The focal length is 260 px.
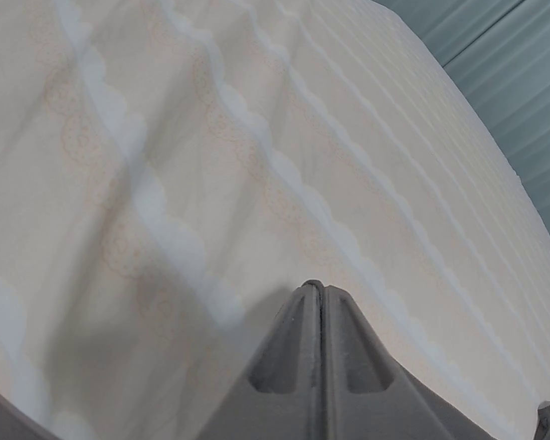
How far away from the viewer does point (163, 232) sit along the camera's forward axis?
0.107 metres

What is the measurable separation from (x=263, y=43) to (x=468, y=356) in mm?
322

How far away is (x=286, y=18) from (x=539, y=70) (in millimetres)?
1348

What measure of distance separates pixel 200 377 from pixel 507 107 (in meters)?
1.496

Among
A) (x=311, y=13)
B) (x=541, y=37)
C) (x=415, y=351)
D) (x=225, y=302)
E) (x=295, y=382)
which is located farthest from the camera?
(x=541, y=37)

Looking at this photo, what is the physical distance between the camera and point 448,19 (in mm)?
823

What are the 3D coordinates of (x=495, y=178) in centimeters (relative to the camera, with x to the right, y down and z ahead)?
(51.6, -7.3, 47.4)

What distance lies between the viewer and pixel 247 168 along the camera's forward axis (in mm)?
140

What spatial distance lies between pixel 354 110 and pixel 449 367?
0.778 ft

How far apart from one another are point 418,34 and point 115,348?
1502 mm

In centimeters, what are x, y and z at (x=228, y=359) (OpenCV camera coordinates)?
(-2.0, 5.7, 10.4)

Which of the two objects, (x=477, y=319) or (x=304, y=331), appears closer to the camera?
(x=304, y=331)

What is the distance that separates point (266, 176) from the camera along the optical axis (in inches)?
5.70

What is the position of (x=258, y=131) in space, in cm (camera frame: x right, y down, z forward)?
(-1.1, -5.3, 15.3)

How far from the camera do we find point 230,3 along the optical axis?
0.622 feet

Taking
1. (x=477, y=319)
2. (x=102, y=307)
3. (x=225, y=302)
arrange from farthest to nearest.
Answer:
(x=477, y=319), (x=225, y=302), (x=102, y=307)

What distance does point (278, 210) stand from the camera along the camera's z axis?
0.462 feet

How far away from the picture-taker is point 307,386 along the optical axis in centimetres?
5.9

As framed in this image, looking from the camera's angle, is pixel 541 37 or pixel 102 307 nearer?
pixel 102 307

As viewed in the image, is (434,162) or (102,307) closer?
(102,307)

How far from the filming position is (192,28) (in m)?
0.154

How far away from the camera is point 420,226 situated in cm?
20.8

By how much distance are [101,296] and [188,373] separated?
4.2cm
